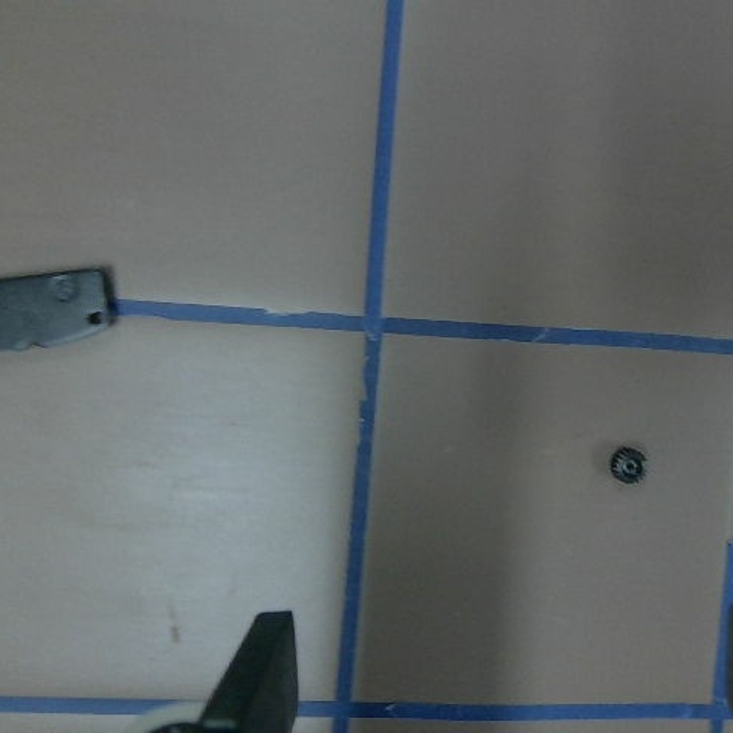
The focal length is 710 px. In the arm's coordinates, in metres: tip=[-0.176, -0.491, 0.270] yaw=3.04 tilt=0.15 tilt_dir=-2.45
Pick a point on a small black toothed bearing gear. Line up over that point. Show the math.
Small black toothed bearing gear: pixel (628, 464)
Spot straight below the gripper: (428, 460)
Error right in the image ~ 0.124 m
Error up in the image ~ -0.006 m
Image right, in the arm's axes = (cos(yaw), sin(yaw)) = (cos(3.04), sin(3.04)) = (-0.995, 0.101)
Image up, in the arm's axes = (-sin(yaw), cos(yaw)) = (-0.101, -0.995)
Move = error right * image right + error up * image up = 0.124 * (-0.995, 0.101) + (-0.006) * (-0.101, -0.995) = (-0.123, 0.018) m
Goal = tip + move = (-0.176, -0.491) + (-0.123, 0.018) = (-0.299, -0.473) m
Length of the move = sqrt((-0.123)**2 + 0.018**2) = 0.124 m
Already lined up (within 0.02 m)? 0.124 >= 0.02, so no
